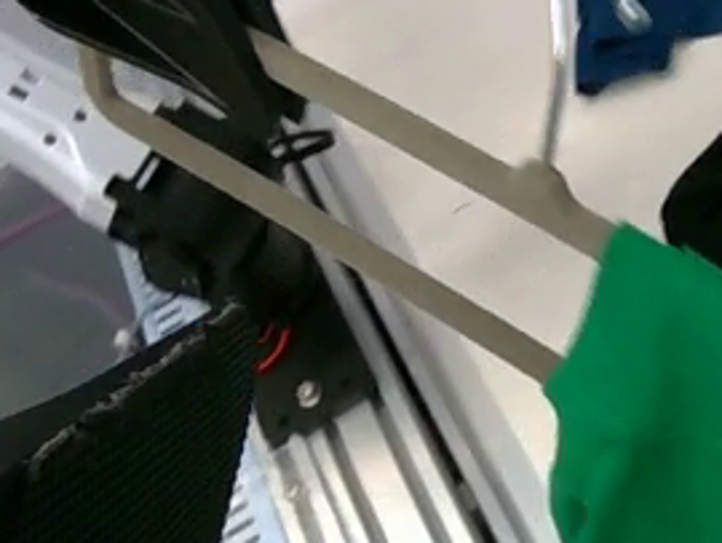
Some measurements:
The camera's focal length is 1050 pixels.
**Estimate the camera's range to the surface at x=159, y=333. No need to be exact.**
69 cm

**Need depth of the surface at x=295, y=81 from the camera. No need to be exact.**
28 cm

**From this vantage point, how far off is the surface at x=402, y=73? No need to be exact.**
74 cm

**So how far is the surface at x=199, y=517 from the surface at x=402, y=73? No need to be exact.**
63 cm

